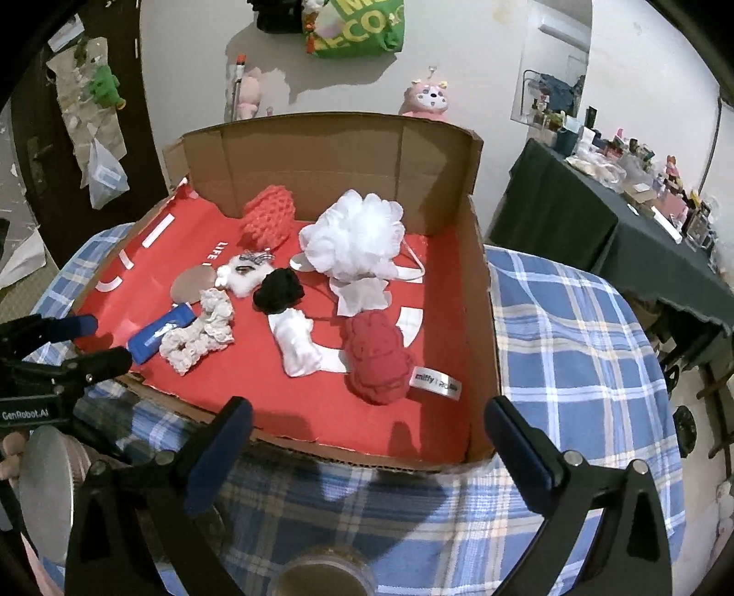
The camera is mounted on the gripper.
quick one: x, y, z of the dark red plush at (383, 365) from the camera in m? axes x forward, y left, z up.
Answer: (0.175, -0.010, -0.029)
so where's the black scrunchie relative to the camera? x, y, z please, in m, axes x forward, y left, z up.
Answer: (0.217, 0.069, 0.022)
